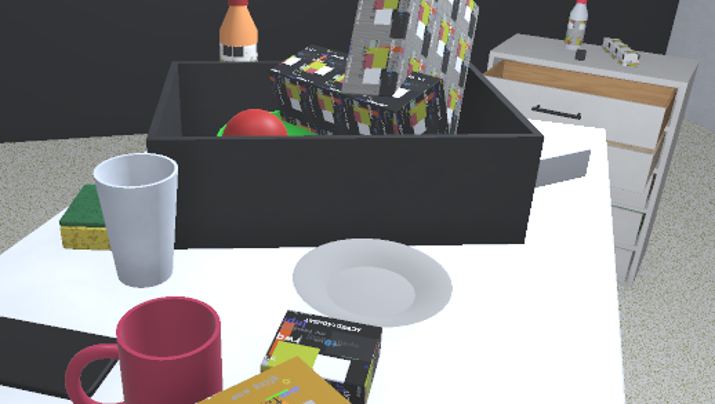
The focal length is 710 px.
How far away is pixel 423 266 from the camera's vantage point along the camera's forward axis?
68.2 cm

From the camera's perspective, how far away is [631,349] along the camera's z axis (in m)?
2.093

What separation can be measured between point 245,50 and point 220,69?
15.6 cm

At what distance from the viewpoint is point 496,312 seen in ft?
2.123

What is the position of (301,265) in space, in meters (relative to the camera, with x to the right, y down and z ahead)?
(-0.053, 0.059, 0.664)

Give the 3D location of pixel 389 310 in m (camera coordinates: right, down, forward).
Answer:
(0.028, 0.096, 0.630)

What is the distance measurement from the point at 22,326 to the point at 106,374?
97mm

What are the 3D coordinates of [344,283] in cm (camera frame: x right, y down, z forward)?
(-1.3, 7.6, 66.4)

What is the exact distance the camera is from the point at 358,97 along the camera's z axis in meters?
0.726

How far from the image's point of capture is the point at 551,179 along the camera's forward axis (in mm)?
889

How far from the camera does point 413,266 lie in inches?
26.96

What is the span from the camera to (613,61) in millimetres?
2238

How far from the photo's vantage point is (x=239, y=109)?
908mm

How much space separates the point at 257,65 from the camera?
0.885 metres

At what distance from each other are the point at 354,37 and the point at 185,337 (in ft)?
1.247

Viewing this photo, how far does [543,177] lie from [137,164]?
485mm
